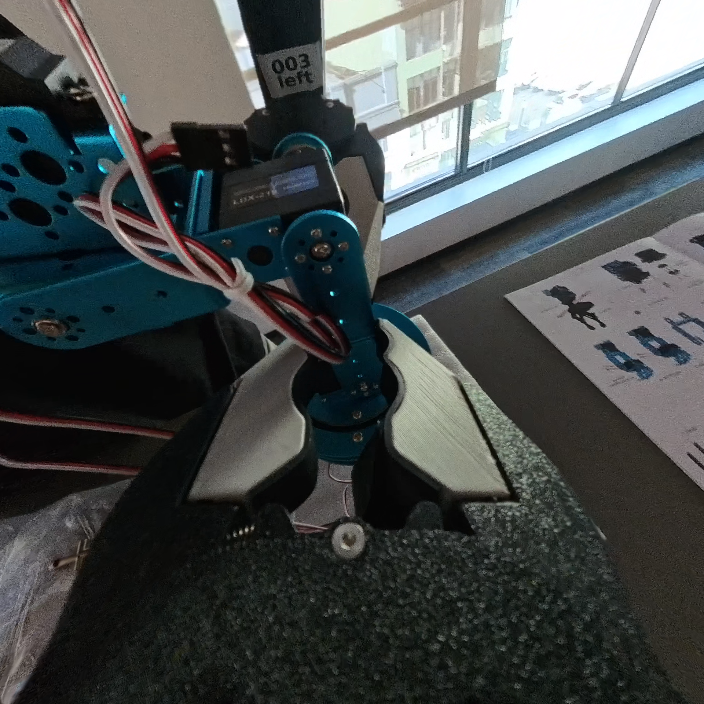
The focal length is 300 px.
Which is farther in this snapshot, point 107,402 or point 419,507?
point 107,402

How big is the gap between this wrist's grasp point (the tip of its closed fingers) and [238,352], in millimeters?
267

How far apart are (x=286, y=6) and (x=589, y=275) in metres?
0.413

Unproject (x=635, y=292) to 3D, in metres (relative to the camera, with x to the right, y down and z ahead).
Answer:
(0.334, -0.071, 0.348)

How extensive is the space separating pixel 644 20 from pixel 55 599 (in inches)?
133.66

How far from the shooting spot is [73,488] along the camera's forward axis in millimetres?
358

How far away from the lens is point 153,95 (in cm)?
105.0

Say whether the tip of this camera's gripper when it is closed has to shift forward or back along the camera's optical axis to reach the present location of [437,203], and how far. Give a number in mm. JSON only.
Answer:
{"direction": "forward", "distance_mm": 1768}

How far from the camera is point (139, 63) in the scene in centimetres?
99.1

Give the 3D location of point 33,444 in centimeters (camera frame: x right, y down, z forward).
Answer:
(-36.2, 10.5, 33.5)

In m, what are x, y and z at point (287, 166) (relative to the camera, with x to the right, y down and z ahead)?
(-0.022, -0.062, 0.099)

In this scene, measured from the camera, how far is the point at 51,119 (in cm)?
7.0

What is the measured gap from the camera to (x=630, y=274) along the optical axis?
0.363 metres

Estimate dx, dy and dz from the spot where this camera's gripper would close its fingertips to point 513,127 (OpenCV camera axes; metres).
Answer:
(1.069, -1.469, 1.796)

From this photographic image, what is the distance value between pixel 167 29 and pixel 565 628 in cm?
157.4

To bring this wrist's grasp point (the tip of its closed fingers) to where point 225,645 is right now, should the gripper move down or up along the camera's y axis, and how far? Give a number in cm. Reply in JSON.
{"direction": "down", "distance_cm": 5.5}

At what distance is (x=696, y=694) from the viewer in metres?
0.179

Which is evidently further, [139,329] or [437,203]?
[437,203]

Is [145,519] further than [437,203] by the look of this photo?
No

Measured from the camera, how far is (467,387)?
9.2cm

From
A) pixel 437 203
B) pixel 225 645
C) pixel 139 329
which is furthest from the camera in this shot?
pixel 437 203

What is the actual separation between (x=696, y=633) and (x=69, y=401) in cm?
54.4

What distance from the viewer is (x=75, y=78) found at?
0.257ft

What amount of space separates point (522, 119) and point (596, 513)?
253.6cm

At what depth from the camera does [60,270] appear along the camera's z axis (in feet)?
0.294

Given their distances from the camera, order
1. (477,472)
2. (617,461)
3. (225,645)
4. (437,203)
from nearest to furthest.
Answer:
(225,645) → (477,472) → (617,461) → (437,203)
